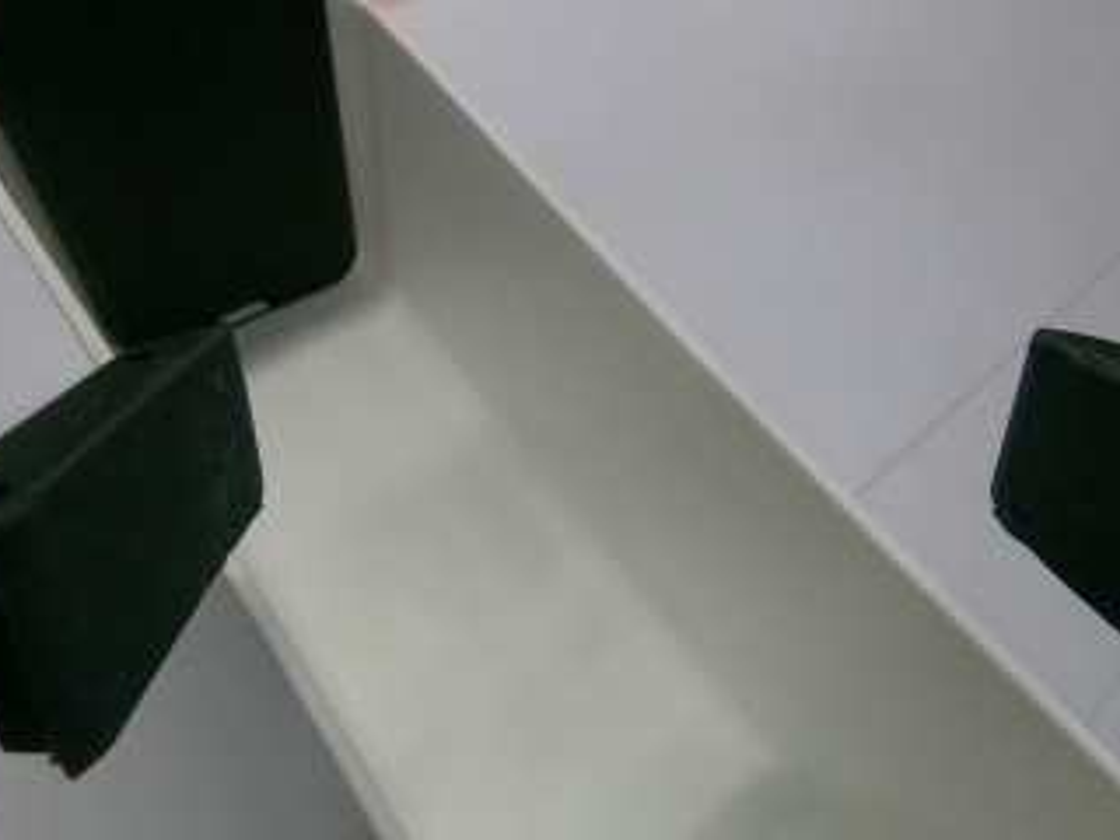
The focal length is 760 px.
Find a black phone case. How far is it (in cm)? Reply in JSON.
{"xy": [162, 96], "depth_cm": 18.0}
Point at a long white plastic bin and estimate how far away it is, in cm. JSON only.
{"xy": [617, 642], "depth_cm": 21.0}
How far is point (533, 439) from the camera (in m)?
0.229
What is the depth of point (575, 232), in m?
0.162
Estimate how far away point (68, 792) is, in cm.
17.2
